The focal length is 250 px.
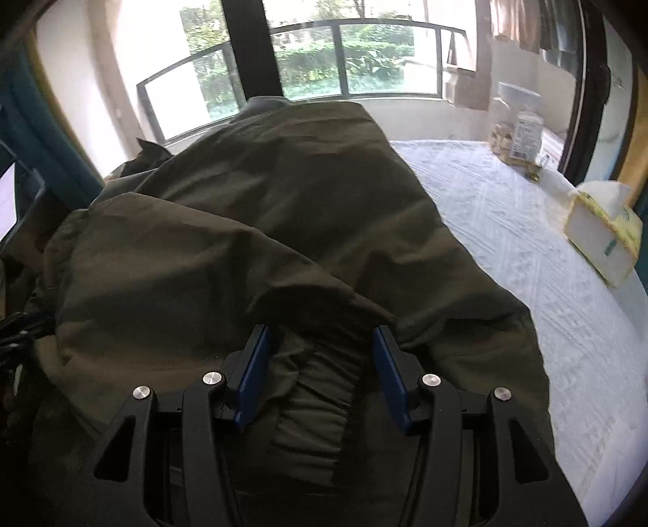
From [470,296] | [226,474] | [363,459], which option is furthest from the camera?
[470,296]

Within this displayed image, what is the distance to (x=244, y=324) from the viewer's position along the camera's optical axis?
12.2 cm

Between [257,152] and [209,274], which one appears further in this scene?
[257,152]

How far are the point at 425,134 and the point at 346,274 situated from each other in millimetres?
1780

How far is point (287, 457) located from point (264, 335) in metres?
0.055

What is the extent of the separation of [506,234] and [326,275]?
16.9 centimetres

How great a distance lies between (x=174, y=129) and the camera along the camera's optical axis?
4.570 feet

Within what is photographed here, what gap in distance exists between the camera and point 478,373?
0.297ft

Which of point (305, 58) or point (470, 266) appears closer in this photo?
point (470, 266)

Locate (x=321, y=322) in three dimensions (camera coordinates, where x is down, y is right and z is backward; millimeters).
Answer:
(25, 0, -116)

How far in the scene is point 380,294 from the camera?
0.125 meters

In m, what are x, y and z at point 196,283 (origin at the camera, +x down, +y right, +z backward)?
(0.008, -0.067, -0.121)

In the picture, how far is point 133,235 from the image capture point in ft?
0.441

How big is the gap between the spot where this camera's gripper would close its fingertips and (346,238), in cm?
5.8

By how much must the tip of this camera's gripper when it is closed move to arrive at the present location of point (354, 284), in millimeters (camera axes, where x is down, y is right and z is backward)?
(-29, 16, 0)

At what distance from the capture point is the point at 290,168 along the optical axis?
0.554 ft

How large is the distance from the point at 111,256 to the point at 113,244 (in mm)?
12

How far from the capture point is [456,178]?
0.754 feet

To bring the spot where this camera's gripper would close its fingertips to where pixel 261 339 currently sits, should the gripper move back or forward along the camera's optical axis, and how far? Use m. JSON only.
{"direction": "back", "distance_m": 0.027}

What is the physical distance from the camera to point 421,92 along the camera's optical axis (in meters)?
1.342

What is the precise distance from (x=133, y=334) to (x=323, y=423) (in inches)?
4.49

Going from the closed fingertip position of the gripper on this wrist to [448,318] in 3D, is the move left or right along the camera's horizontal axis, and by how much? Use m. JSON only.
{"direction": "right", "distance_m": 0.060}

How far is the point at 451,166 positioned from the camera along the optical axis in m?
0.245

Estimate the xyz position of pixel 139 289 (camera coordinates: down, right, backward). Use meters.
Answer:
(0.011, -0.103, -0.113)

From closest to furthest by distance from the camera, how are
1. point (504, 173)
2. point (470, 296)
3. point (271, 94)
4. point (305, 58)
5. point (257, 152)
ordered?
point (470, 296), point (257, 152), point (504, 173), point (271, 94), point (305, 58)

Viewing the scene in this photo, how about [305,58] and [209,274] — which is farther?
[305,58]

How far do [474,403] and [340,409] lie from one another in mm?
58
